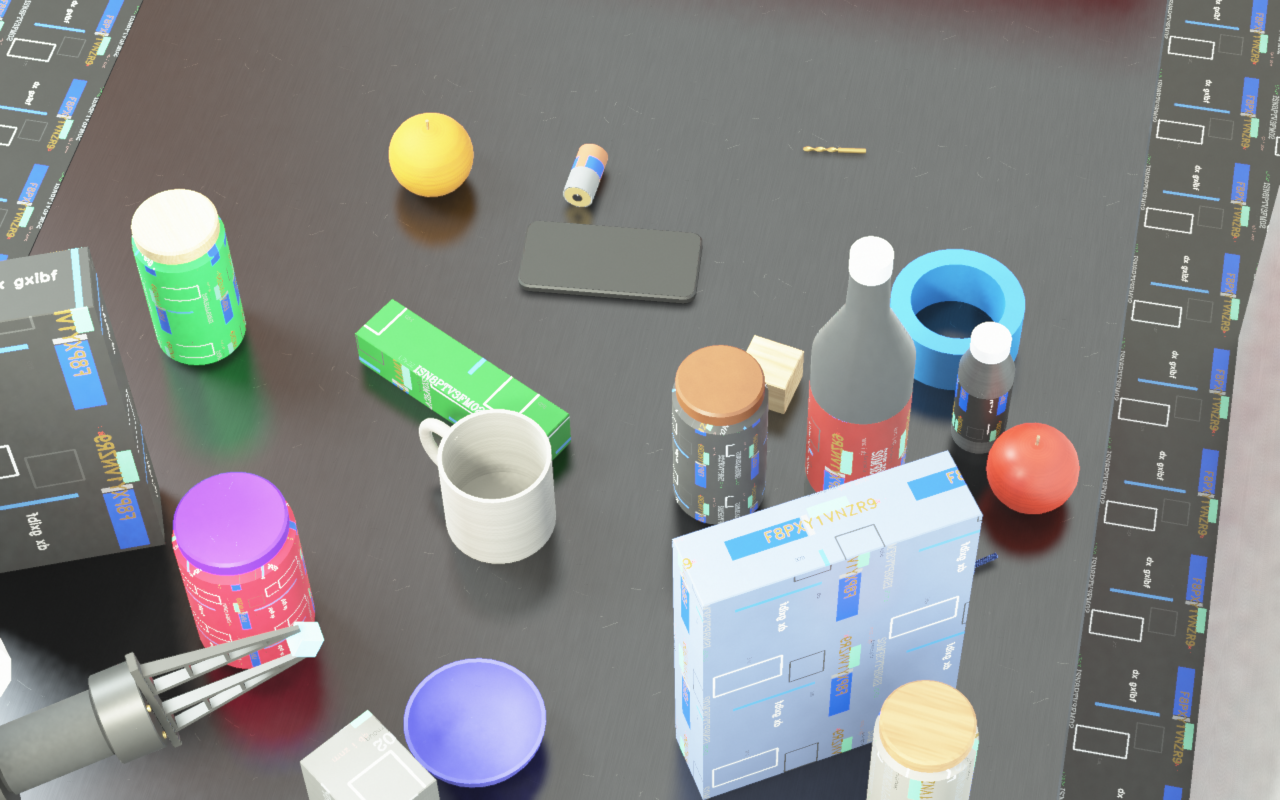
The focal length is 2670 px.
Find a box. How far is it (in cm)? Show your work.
Pixel: (450, 373)
Opposite edges: (444, 416), (481, 358)
Apparent size = √((481 - 444)² + (416 - 358)²) = 69 px
Actual size ≈ 5.5 cm
Depth = focal length · actual size / apparent size = 2670 · 5.5 / 69 = 212.8 cm
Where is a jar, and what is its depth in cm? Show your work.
Pixel: (923, 744)
Opposite edges: (873, 737), (977, 748)
Apparent size = √((977 - 873)² + (748 - 737)²) = 105 px
Actual size ≈ 7.1 cm
Depth = focal length · actual size / apparent size = 2670 · 7.1 / 105 = 180.5 cm
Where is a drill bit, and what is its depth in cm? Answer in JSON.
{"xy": [834, 150], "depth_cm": 229.9}
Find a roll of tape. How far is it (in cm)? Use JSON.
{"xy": [959, 285], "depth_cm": 218.6}
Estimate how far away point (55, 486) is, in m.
1.988
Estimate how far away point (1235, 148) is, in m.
3.497
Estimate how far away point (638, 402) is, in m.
2.148
